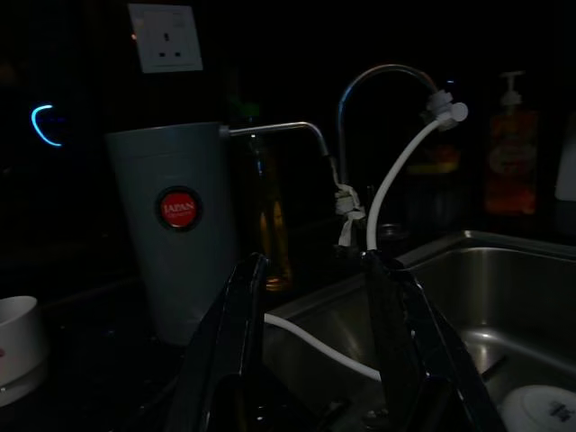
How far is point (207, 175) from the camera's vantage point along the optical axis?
0.403 m

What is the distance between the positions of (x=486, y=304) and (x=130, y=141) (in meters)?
0.635

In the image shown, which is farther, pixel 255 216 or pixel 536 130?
pixel 536 130

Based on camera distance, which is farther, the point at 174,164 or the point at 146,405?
the point at 174,164

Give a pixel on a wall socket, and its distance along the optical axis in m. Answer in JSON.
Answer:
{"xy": [166, 38], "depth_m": 0.523}

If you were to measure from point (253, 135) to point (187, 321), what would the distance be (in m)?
0.251

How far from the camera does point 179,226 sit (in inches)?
15.66

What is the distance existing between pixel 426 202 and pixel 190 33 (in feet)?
1.704

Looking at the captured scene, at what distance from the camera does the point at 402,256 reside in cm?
62.0

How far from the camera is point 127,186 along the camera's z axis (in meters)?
0.393

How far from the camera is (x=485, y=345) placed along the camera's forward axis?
64.6cm

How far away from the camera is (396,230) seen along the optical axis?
687 millimetres

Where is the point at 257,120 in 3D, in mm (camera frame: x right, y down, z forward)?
(-48, -137, 538)

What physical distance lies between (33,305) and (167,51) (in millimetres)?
372

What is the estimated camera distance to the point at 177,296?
41.2cm

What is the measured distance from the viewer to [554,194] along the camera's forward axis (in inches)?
31.60

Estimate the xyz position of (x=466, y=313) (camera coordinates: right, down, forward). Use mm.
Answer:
(320, 183, 659)

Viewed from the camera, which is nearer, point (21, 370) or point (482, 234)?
point (21, 370)
